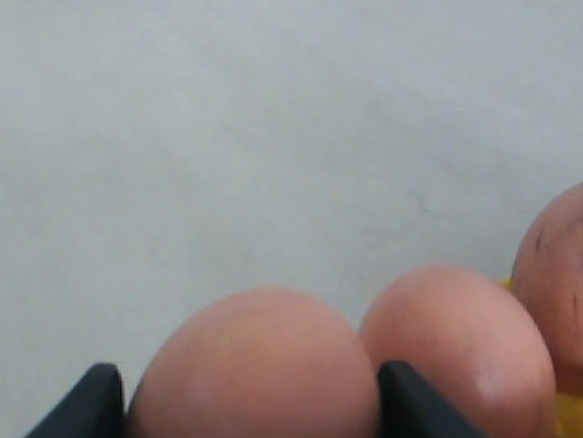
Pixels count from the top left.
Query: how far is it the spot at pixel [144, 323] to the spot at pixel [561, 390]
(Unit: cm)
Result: ~13.6 cm
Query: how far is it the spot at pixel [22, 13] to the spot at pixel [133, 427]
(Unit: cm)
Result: ~42.6 cm
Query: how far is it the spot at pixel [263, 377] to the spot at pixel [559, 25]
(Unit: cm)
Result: ~38.2 cm
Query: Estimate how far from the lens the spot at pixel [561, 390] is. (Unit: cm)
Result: ~16.3 cm
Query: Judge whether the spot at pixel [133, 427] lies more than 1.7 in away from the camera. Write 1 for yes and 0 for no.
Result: 1
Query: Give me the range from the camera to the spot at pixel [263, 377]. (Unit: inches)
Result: ~3.8 in
